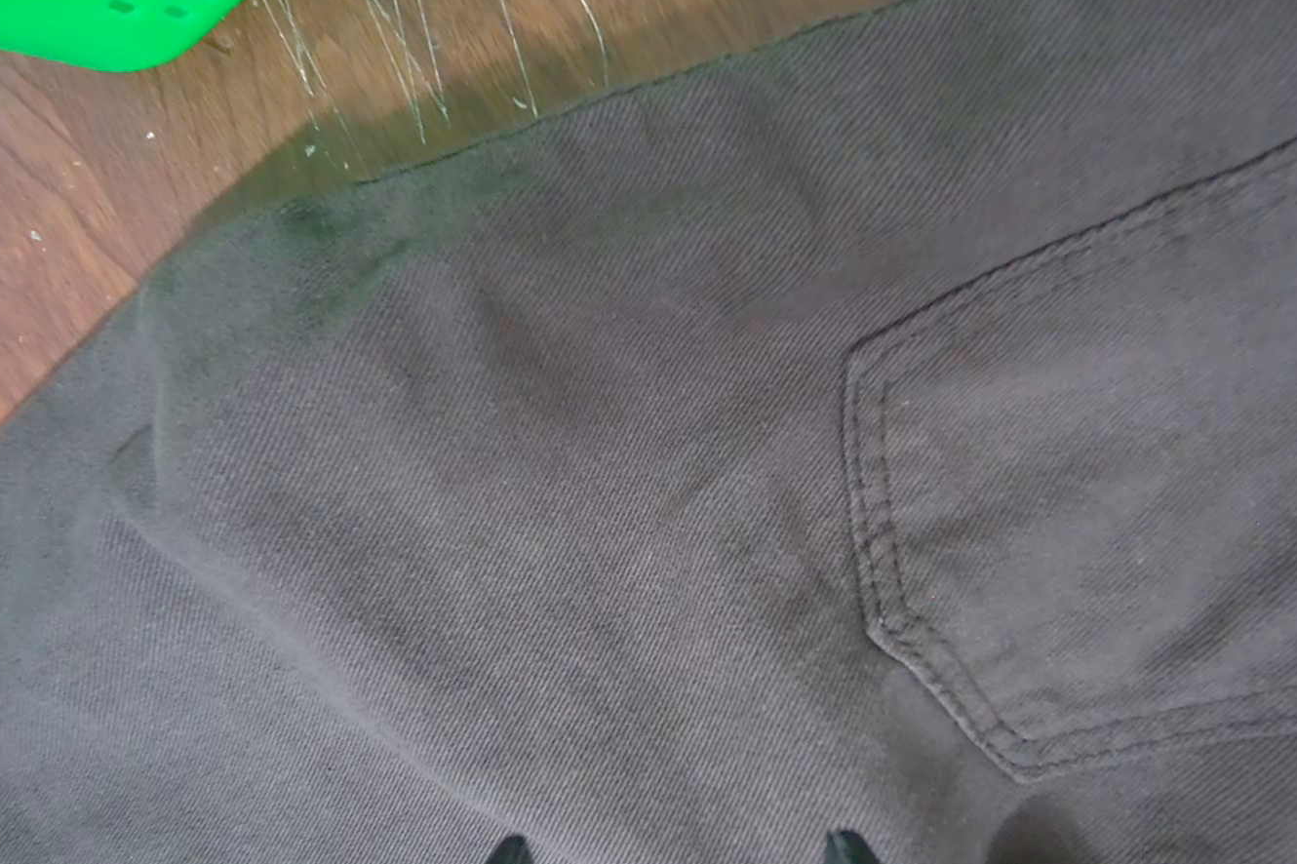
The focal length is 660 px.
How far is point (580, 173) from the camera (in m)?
0.152
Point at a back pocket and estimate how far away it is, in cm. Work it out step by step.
Position in the image: (1169, 493)
Endpoints: (1170, 191), (1256, 733)
Apparent size = sqrt((1256 - 1170)^2 + (733 - 191)^2) = 549 px
Real size: about 12.0 cm
Distance from the camera = focal length * real size / apparent size = 660 * 12.0 / 549 = 14.4 cm
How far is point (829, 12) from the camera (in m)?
0.145
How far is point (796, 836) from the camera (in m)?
0.162
